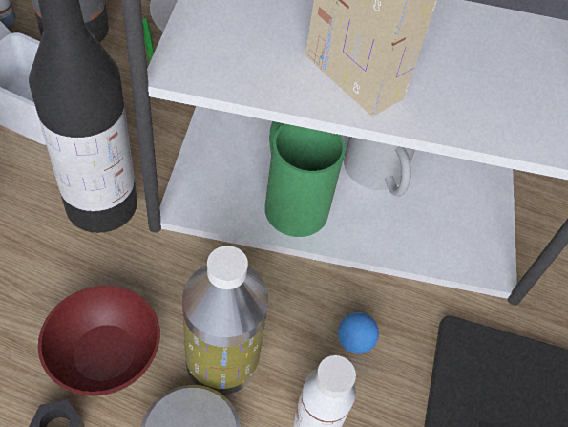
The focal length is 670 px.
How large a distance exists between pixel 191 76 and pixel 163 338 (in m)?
0.25

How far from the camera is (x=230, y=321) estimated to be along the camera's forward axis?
51.4 cm

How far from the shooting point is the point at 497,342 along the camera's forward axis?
664mm

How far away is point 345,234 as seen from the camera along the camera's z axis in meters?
0.72

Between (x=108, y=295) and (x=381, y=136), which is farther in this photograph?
(x=108, y=295)

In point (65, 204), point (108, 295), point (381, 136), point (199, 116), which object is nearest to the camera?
point (381, 136)

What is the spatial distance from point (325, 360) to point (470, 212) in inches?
12.45

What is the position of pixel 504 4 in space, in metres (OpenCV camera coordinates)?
(0.702, -0.666, 2.117)

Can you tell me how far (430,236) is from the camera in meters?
0.73

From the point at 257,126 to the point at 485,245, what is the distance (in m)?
0.30

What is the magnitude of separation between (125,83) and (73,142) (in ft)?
0.87

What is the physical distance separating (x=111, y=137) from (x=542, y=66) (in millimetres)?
400

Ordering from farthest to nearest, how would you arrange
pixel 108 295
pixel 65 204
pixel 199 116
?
1. pixel 199 116
2. pixel 65 204
3. pixel 108 295

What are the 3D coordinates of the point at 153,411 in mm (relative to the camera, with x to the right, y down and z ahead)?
(-111, 168, 570)

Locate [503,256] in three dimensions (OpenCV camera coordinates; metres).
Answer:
(0.240, 0.047, 0.727)

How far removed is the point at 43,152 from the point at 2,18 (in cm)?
22.5

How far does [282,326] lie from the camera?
2.183ft

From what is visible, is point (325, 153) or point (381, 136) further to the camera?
point (325, 153)

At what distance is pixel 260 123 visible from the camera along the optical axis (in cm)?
80.5

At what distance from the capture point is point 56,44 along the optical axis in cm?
52.9

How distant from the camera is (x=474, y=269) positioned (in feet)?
2.34

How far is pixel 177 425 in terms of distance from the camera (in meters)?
0.56

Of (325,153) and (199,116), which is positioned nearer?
(325,153)
